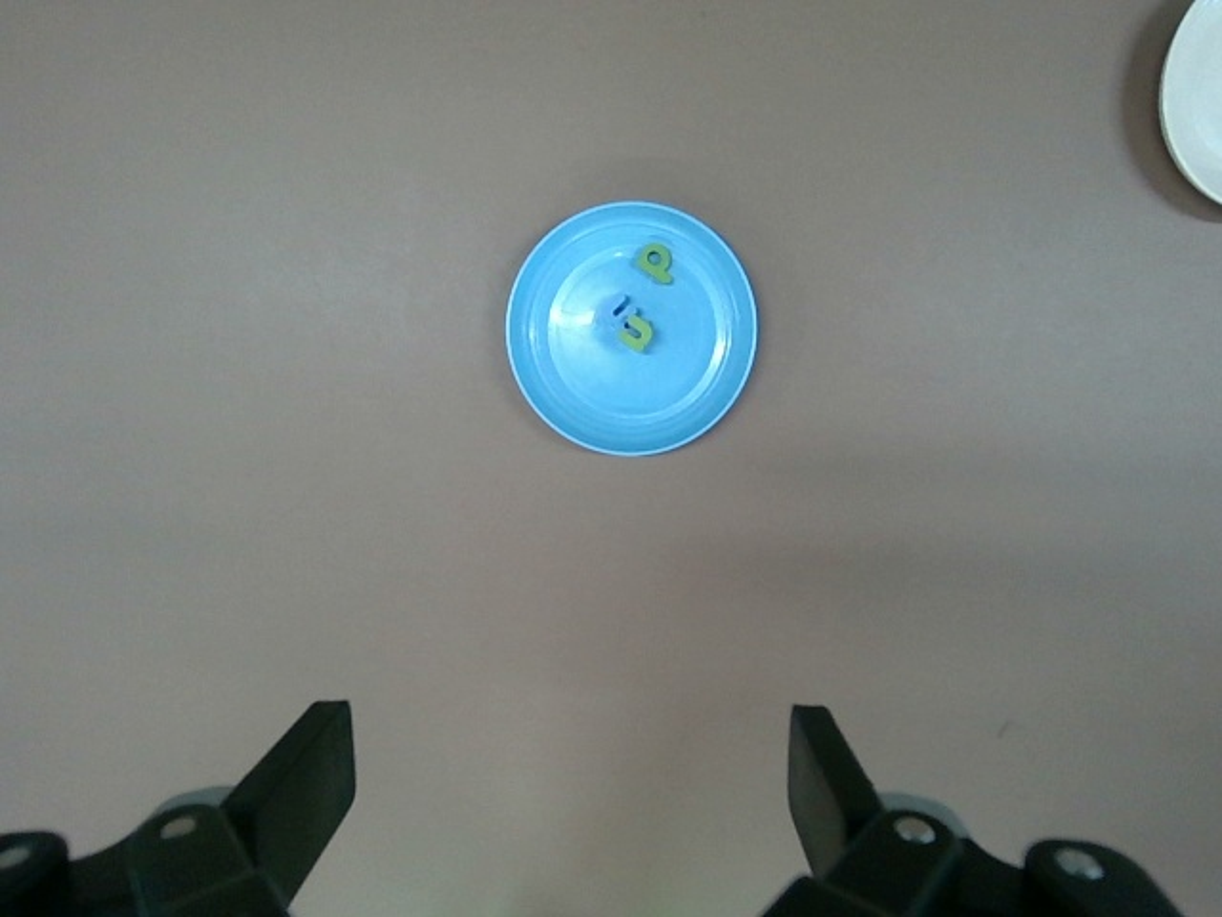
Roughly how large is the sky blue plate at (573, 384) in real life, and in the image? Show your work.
Actual span ≈ 20.0 cm
Edges: (632, 203), (632, 455)
Span in pixels = 455 − 203 = 252 px
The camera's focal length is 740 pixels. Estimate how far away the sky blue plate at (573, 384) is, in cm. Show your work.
Depth = focal length × actual span ÷ span in pixels = 740 × 20.0 ÷ 252 = 58.7 cm
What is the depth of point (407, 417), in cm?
63.0
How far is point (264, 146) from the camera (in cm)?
59.9
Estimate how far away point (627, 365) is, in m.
0.614
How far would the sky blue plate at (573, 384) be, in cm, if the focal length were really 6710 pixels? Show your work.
Depth = focal length × actual span ÷ span in pixels = 6710 × 20.0 ÷ 252 = 532.5 cm
